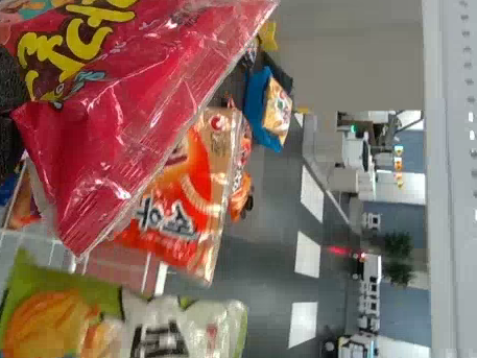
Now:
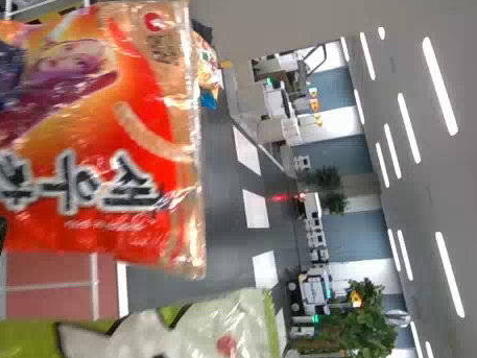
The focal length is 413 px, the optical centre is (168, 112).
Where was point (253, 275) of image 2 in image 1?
[289, 320]
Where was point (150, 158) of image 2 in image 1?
[194, 209]
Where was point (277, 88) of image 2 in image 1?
[359, 137]
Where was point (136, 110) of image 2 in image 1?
[192, 179]
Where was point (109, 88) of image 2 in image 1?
[180, 164]
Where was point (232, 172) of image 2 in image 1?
[290, 212]
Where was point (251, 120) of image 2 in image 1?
[323, 164]
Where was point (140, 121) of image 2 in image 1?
[193, 187]
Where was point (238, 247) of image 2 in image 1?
[280, 288]
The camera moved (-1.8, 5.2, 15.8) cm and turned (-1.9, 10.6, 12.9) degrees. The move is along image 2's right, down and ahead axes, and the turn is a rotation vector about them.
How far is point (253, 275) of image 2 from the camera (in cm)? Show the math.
Same point in image 1: (289, 320)
Lens distortion: small
Without the rotation = (289, 320) rotated by (1.9, -10.6, -12.9) degrees = (248, 273)
Shift in x = 248 − 253 = -5 px, too small to triangulate
Depth by eye ≈ 533.9 cm
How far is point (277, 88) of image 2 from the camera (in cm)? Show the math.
Same point in image 1: (359, 137)
Lens distortion: small
Without the rotation = (359, 137) rotated by (1.9, -10.6, -12.9) degrees = (272, 90)
Shift in x = 272 − 277 = -5 px, too small to triangulate
Depth by eye ≈ 839.2 cm
